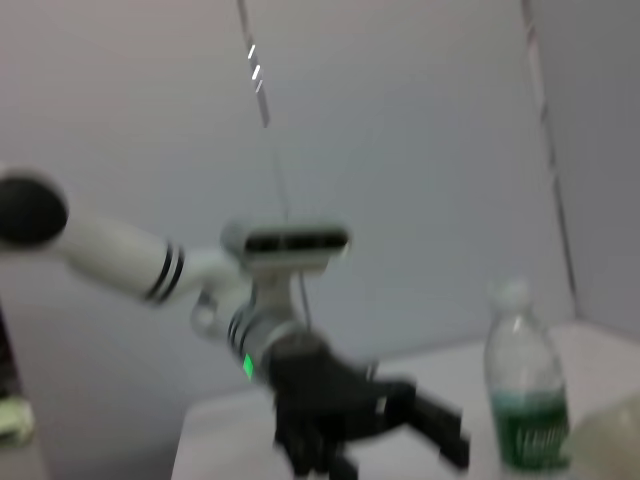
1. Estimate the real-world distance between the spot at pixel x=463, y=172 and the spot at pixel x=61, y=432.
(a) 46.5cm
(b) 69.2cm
b
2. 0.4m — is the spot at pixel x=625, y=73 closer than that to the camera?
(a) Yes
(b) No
b
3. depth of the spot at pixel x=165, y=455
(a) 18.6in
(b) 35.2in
b
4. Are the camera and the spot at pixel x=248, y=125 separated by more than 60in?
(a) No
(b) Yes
a
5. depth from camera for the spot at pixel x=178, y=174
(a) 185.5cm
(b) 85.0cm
b
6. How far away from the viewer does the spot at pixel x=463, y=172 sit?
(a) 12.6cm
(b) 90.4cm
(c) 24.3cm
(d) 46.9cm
b
